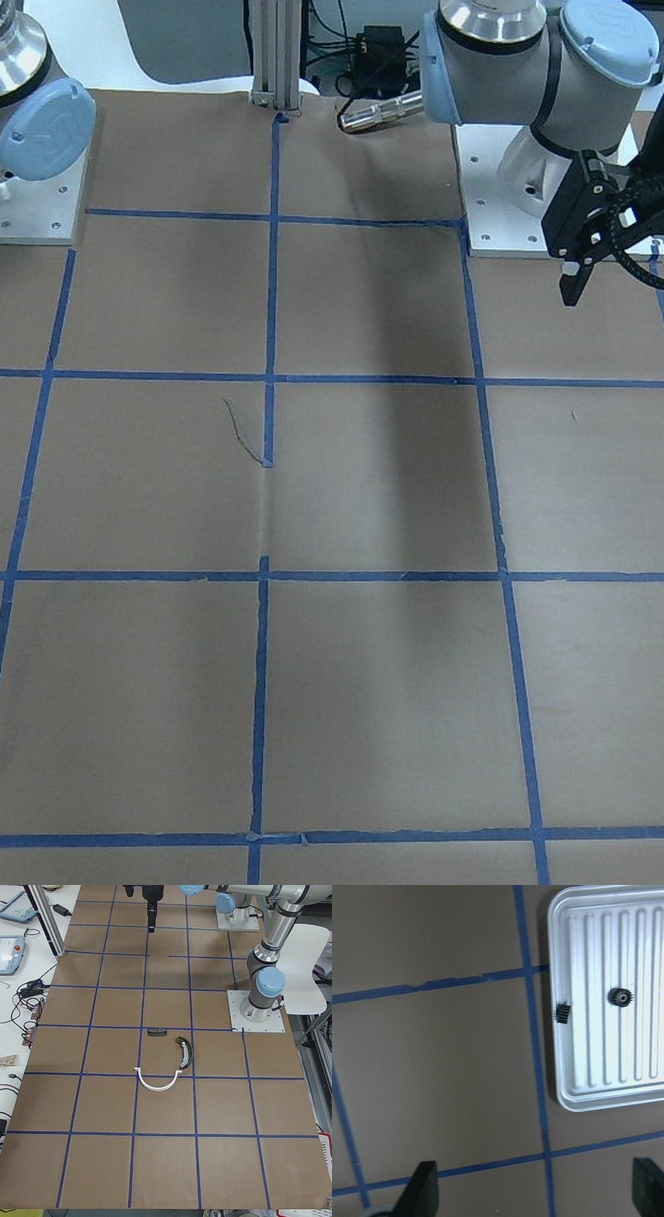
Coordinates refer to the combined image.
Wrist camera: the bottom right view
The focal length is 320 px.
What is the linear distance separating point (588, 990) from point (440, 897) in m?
0.19

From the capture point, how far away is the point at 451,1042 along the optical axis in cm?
38.1

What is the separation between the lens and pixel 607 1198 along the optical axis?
0.45 metres

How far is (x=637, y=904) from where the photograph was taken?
35.4 centimetres

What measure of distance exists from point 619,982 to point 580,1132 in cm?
19.7

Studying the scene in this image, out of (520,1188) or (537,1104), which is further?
(520,1188)

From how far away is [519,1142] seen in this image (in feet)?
1.38

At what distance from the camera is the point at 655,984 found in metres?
0.38

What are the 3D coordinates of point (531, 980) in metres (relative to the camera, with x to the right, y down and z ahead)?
(0.038, -0.081, 0.369)

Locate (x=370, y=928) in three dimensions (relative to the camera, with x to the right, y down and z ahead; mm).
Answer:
(-134, -129, 345)

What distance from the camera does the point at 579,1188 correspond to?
445mm

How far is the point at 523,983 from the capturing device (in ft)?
1.21

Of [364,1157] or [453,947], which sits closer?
[453,947]

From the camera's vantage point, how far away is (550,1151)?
1.400ft

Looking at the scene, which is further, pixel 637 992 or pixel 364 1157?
pixel 364 1157

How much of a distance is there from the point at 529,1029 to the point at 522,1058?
37mm

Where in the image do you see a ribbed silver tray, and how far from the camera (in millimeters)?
(660, 1043), 397 millimeters

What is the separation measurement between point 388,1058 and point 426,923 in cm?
15.7
